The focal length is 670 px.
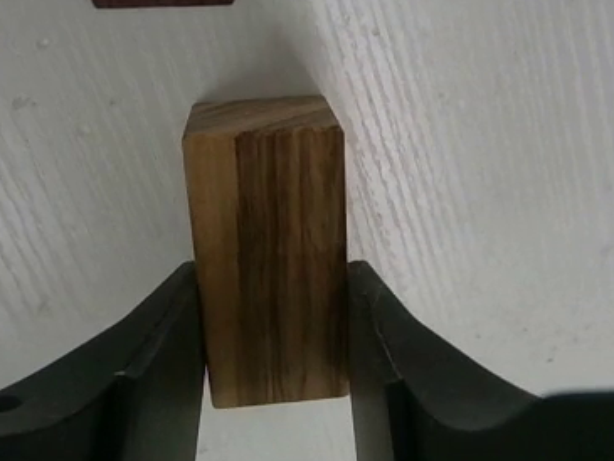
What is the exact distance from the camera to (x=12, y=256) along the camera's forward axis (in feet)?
0.504

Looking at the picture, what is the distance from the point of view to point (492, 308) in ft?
0.575

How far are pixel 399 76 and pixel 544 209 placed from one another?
51 millimetres

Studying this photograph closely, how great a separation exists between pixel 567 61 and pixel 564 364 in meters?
0.084

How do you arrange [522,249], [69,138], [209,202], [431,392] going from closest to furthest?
[431,392]
[209,202]
[69,138]
[522,249]

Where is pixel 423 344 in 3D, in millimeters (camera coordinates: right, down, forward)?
(17, 16, 97)

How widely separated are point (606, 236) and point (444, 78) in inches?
2.44

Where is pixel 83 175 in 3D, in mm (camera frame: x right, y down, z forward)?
(-50, -12, 148)

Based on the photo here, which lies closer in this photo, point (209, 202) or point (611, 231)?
point (209, 202)

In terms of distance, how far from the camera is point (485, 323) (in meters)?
0.177

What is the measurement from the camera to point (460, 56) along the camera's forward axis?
0.148 m

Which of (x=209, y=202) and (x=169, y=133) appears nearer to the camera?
(x=209, y=202)

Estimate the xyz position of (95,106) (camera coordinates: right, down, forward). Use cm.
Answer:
(-4.6, -2.7, 14.2)

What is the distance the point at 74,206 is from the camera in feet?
0.494

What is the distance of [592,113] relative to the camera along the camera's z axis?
157mm

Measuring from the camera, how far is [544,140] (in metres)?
0.158

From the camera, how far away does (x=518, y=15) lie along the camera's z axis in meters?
0.145

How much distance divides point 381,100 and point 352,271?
0.041 m

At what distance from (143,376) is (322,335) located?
0.056 metres

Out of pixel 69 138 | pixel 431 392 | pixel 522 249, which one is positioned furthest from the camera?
pixel 522 249

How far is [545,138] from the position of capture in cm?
15.8

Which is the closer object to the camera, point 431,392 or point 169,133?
point 431,392

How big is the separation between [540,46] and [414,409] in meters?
0.108
